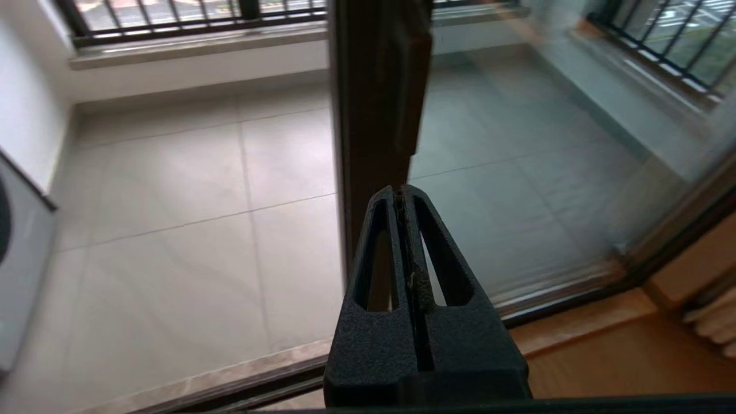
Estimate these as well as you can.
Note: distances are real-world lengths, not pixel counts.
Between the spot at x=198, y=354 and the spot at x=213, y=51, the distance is 1.26 m.
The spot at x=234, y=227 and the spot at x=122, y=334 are 0.50 m apart.
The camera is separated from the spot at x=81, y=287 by 1.29 m.
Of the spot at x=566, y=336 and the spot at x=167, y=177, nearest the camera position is the spot at x=566, y=336.
